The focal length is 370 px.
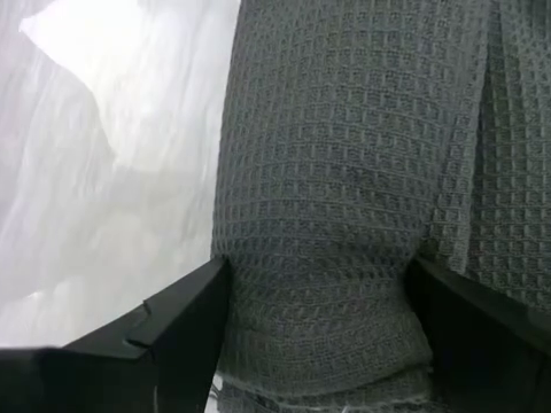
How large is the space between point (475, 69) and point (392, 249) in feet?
0.184

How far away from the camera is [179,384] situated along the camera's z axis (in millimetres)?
68

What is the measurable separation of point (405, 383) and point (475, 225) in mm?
52

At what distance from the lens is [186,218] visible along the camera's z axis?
12.7 cm

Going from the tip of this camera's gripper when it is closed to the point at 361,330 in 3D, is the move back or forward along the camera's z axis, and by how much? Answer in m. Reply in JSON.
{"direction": "back", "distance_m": 0.022}

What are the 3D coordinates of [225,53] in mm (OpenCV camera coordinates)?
(-18, -54, 132)

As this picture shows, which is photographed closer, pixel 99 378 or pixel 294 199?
pixel 99 378

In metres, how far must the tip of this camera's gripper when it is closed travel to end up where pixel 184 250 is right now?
0.048

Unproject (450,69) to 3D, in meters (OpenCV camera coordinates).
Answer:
(0.046, -0.036, 0.096)

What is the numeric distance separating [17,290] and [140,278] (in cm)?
5.3

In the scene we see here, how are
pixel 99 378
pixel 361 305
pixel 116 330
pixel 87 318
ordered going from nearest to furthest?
pixel 99 378 < pixel 116 330 < pixel 361 305 < pixel 87 318

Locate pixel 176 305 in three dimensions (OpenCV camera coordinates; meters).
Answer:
(-0.019, 0.019, 0.072)

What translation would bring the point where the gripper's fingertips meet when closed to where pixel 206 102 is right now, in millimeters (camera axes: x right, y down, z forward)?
(-38, -56, 23)

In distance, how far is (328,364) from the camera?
8.4cm

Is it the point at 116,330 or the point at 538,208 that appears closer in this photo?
the point at 116,330

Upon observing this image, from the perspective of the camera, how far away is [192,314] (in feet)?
0.237

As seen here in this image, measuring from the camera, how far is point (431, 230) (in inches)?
3.79

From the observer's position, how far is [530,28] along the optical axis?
114 millimetres

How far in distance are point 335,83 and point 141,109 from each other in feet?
0.249

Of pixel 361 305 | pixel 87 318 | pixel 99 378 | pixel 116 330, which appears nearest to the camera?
pixel 99 378

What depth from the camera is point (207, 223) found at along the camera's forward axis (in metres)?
0.126

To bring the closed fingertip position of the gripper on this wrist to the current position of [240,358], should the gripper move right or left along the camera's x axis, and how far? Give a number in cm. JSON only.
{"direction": "left", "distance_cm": 2.3}

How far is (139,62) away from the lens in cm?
13.8

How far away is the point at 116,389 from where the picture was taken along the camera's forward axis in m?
0.047

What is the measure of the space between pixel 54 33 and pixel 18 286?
0.100 m

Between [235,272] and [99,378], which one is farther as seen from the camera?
[235,272]

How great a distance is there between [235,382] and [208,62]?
0.104 metres
